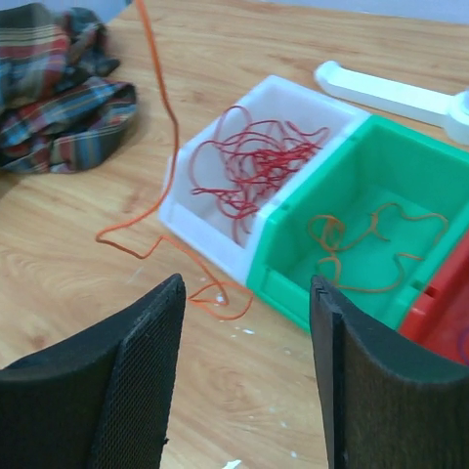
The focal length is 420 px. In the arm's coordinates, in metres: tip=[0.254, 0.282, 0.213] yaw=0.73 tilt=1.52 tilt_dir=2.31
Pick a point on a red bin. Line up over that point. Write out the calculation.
Red bin: pixel (442, 330)
Where the gripper would land: (304, 424)
Gap right in the picture: about 0.111 m
Gap up in the picture: about 0.062 m
Picture right, in the arm's axes = (cos(yaw), sin(yaw)) = (cos(0.73), sin(0.73)) = (0.745, 0.667)
Picture up, in the arm's axes = (-sin(yaw), cos(yaw)) = (-0.667, 0.745)
Move = gap right * picture right + gap up * picture up = 0.111 * (0.745, 0.667) + 0.062 * (-0.667, 0.745) = (0.041, 0.120) m
New position = tip + move = (0.254, 0.282) + (0.041, 0.120) = (0.295, 0.402) m
Distance to move = sqrt(0.041^2 + 0.120^2) = 0.127 m
Already lined up (within 0.02 m)? 0.127 >= 0.02, so no
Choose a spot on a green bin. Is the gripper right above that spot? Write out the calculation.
Green bin: pixel (279, 258)
Where the gripper would land: (304, 424)
Gap right in the picture: about -0.009 m
Gap up in the picture: about 0.118 m
Picture right, in the arm's axes = (cos(yaw), sin(yaw)) = (cos(0.73), sin(0.73)) = (0.745, 0.667)
Picture up, in the arm's axes = (-sin(yaw), cos(yaw)) = (-0.667, 0.745)
Move = gap right * picture right + gap up * picture up = -0.009 * (0.745, 0.667) + 0.118 * (-0.667, 0.745) = (-0.085, 0.082) m
New position = tip + move = (0.254, 0.282) + (-0.085, 0.082) = (0.169, 0.364) m
Distance to move = sqrt((-0.085)^2 + 0.082^2) = 0.118 m
Lined up (within 0.02 m)? 0.118 >= 0.02, so no
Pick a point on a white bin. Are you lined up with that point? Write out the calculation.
White bin: pixel (200, 239)
Where the gripper would land: (304, 424)
Gap right in the picture: about -0.080 m
Gap up in the picture: about 0.147 m
Picture right, in the arm's axes = (cos(yaw), sin(yaw)) = (cos(0.73), sin(0.73)) = (0.745, 0.667)
Picture up, in the arm's axes = (-sin(yaw), cos(yaw)) = (-0.667, 0.745)
Move = gap right * picture right + gap up * picture up = -0.080 * (0.745, 0.667) + 0.147 * (-0.667, 0.745) = (-0.158, 0.056) m
New position = tip + move = (0.254, 0.282) + (-0.158, 0.056) = (0.096, 0.338) m
Distance to move = sqrt((-0.158)^2 + 0.056^2) = 0.168 m
Lined up (within 0.02 m)? 0.168 >= 0.02, so no
